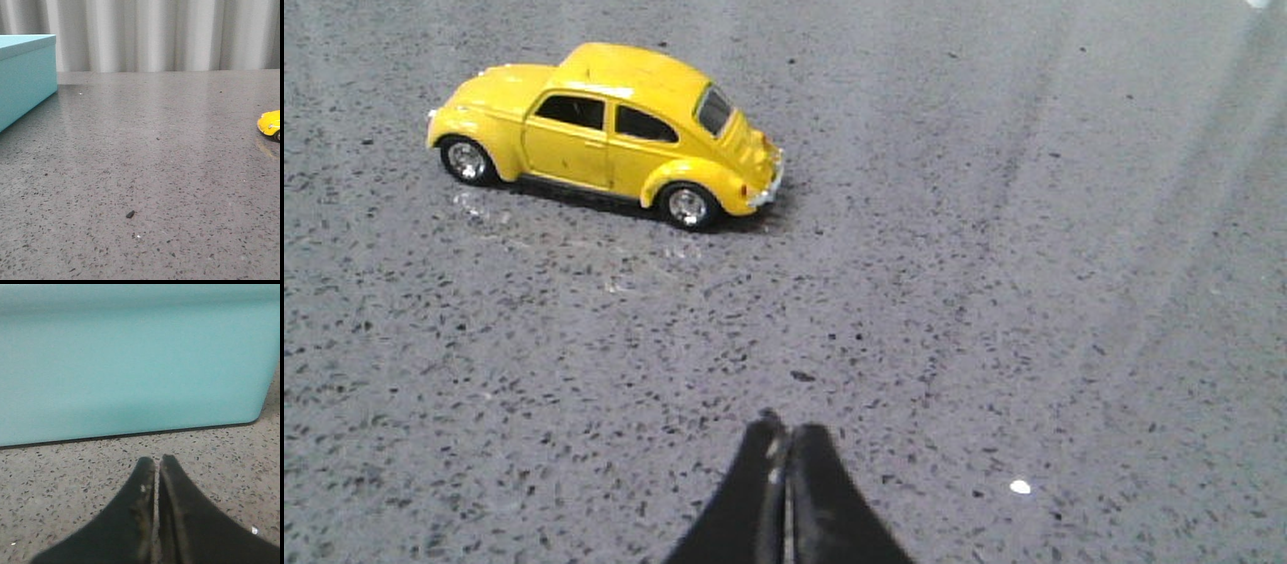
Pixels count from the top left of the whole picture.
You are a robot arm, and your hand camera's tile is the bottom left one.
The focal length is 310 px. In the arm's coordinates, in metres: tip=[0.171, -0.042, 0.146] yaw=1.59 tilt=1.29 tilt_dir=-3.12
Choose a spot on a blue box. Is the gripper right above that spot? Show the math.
Blue box: at (117, 349)
Where the gripper would land: (149, 555)
Error right in the picture ≈ -0.021 m
Error up in the picture ≈ 0.075 m
Picture right, in the arm's axes = (cos(yaw), sin(yaw)) = (cos(1.59), sin(1.59)) = (-0.019, 1.000)
Picture up, in the arm's axes = (-sin(yaw), cos(yaw)) = (-1.000, -0.019)
Move = error right × picture right + error up × picture up = -0.021 × (-0.019, 1.000) + 0.075 × (-1.000, -0.019) = (-0.075, -0.022) m
Target = tip + move = (0.171, -0.042) + (-0.075, -0.022) = (0.096, -0.064) m
Length of the move = √((-0.075)² + (-0.022)²) = 0.078 m
Lined up (within 0.02 m)? 0.078 ≥ 0.02, so no
